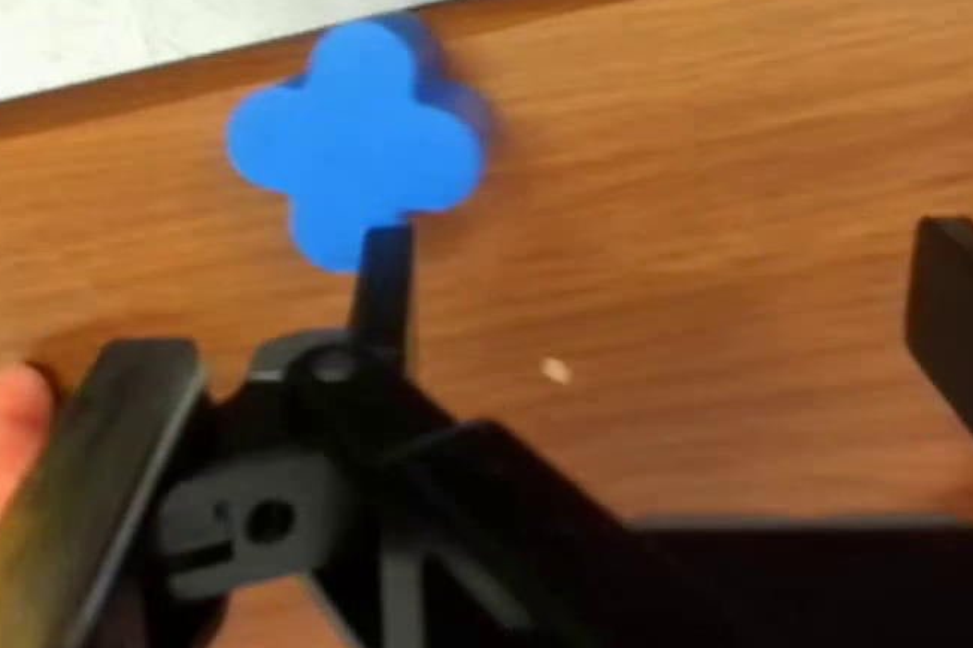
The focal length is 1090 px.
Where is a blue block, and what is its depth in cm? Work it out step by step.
Location: (355, 138)
Edges: (288, 199), (445, 76)
Apparent size = √((445 - 288)² + (199 - 76)²) = 199 px
True size ≈ 3.9 cm
Distance from the camera = focal length · true size / apparent size = 1090 · 3.9 / 199 = 21.4 cm
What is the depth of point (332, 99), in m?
0.21
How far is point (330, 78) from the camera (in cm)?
20.6
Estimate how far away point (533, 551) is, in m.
0.08
